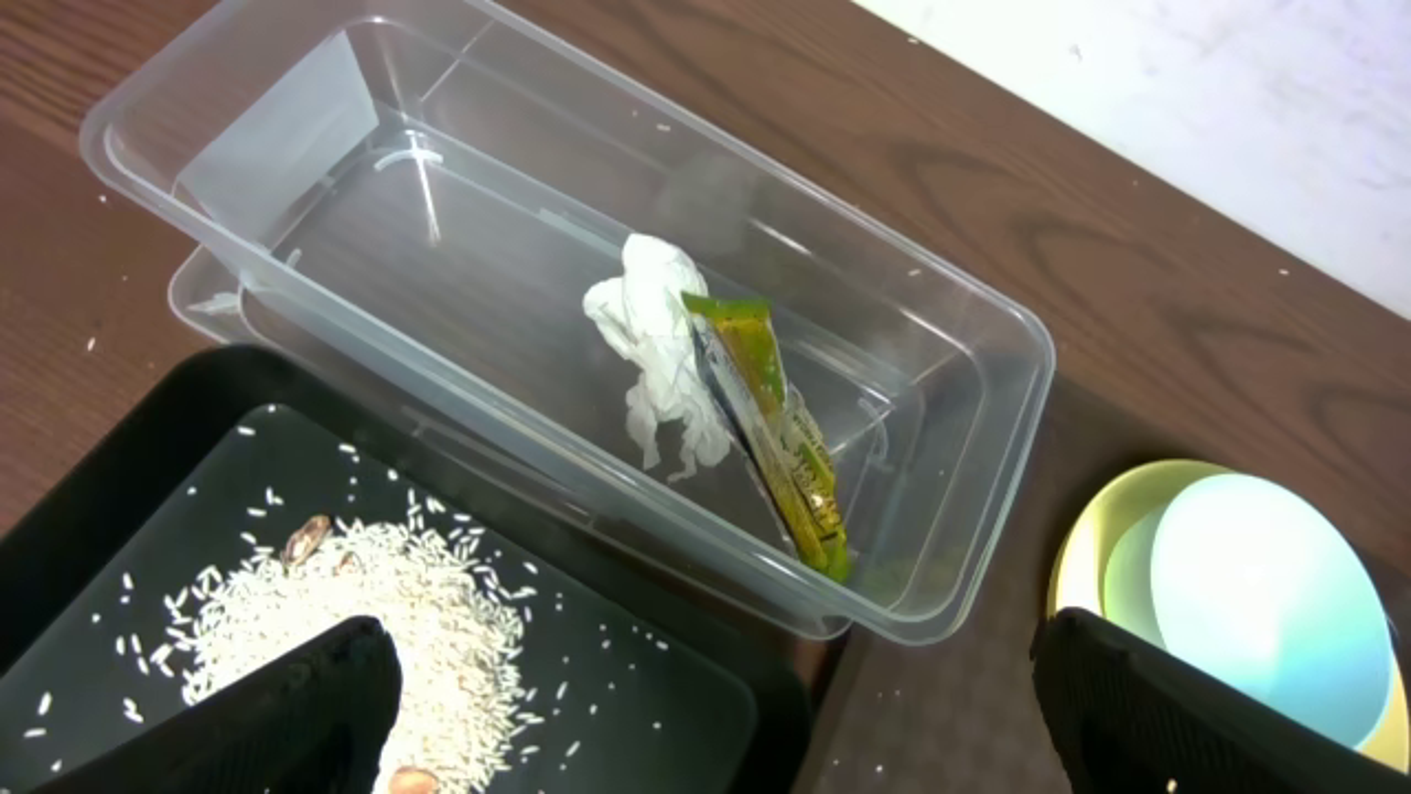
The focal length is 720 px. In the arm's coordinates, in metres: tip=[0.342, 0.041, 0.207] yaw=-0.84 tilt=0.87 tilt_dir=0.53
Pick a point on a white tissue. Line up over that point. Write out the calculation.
White tissue: pixel (651, 351)
Spot straight below the gripper: (583, 677)
Offset right in the image ≈ 0.016 m
Offset up in the image ≈ 0.130 m
Image right, in the arm's axes = (cos(yaw), sin(yaw)) = (cos(-0.84), sin(-0.84)) = (0.667, -0.745)
Image up, in the arm's axes = (-sin(yaw), cos(yaw)) = (0.745, 0.667)
Move = offset right * image right + offset up * image up = 0.016 * (0.667, -0.745) + 0.130 * (0.745, 0.667) = (0.108, 0.075) m
Goal = tip + move = (0.342, 0.041) + (0.108, 0.075) = (0.450, 0.116) m
Distance to move = sqrt(0.108^2 + 0.075^2) = 0.131 m
Lined up before moving (within 0.02 m)? 0.131 >= 0.02, so no
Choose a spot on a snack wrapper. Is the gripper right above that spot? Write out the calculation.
Snack wrapper: pixel (770, 431)
Spot straight below the gripper: (583, 677)
Offset right in the image ≈ 0.066 m
Offset up in the image ≈ 0.097 m
Image right, in the arm's axes = (cos(yaw), sin(yaw)) = (cos(-0.84), sin(-0.84)) = (0.667, -0.745)
Image up, in the arm's axes = (-sin(yaw), cos(yaw)) = (0.745, 0.667)
Move = offset right * image right + offset up * image up = 0.066 * (0.667, -0.745) + 0.097 * (0.745, 0.667) = (0.116, 0.016) m
Goal = tip + move = (0.342, 0.041) + (0.116, 0.016) = (0.458, 0.057) m
Distance to move = sqrt(0.116^2 + 0.016^2) = 0.117 m
Lined up (within 0.02 m)? 0.117 >= 0.02, so no
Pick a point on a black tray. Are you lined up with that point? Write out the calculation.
Black tray: pixel (133, 462)
Spot straight below the gripper: (583, 677)
Offset right in the image ≈ -0.177 m
Offset up in the image ≈ 0.072 m
Image right, in the arm's axes = (cos(yaw), sin(yaw)) = (cos(-0.84), sin(-0.84)) = (0.667, -0.745)
Image up, in the arm's axes = (-sin(yaw), cos(yaw)) = (0.745, 0.667)
Move = offset right * image right + offset up * image up = -0.177 * (0.667, -0.745) + 0.072 * (0.745, 0.667) = (-0.064, 0.180) m
Goal = tip + move = (0.342, 0.041) + (-0.064, 0.180) = (0.278, 0.221) m
Distance to move = sqrt((-0.064)^2 + 0.180^2) = 0.191 m
Lined up (within 0.02 m)? 0.191 >= 0.02, so no
